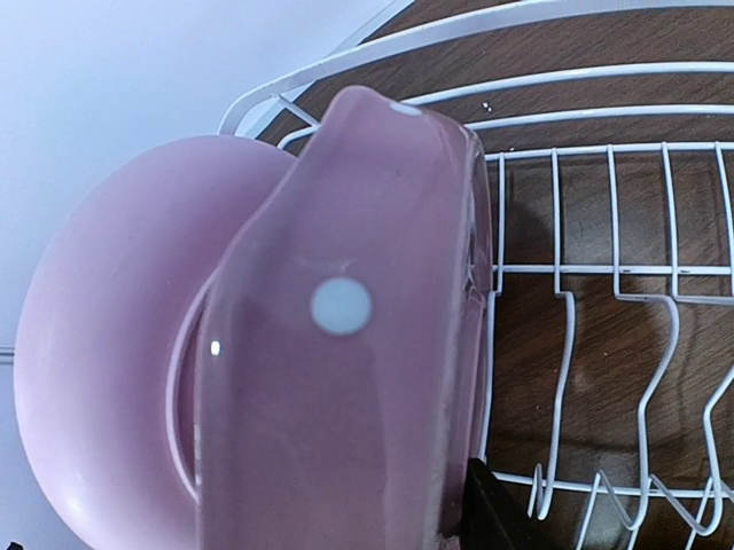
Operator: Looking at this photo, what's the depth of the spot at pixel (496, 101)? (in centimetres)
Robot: 22 centimetres
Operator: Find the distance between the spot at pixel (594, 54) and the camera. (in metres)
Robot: 0.19 metres
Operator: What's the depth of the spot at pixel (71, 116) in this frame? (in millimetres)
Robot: 267 millimetres
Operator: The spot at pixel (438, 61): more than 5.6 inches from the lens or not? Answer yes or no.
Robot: Yes
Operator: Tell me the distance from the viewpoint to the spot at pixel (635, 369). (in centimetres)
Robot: 17 centimetres
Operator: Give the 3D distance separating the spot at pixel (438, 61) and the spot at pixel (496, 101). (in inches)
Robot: 2 inches
